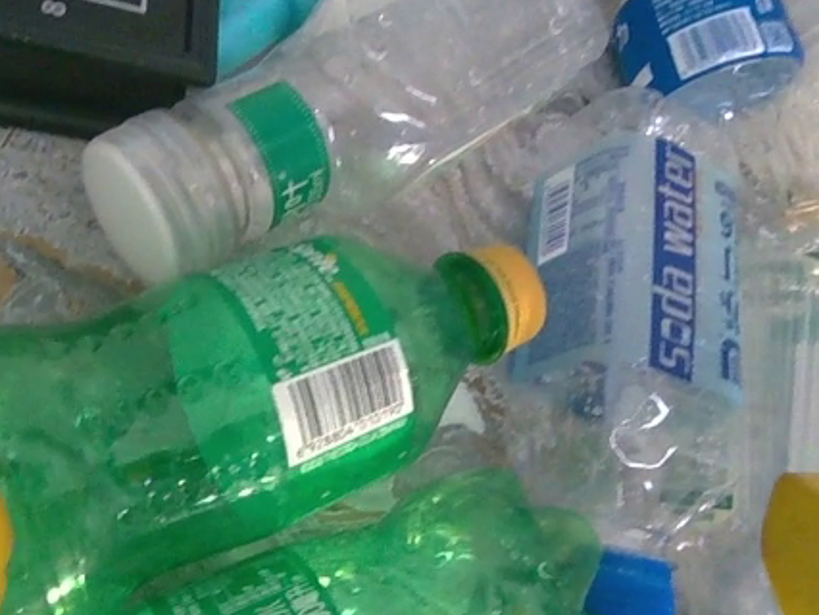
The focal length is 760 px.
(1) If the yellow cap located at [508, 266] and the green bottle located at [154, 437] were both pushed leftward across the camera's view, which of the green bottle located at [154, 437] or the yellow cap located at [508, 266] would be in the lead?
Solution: The green bottle
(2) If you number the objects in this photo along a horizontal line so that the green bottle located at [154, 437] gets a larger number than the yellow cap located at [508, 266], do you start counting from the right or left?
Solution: Right
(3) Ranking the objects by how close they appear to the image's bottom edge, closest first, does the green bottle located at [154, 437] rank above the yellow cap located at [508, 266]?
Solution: Yes
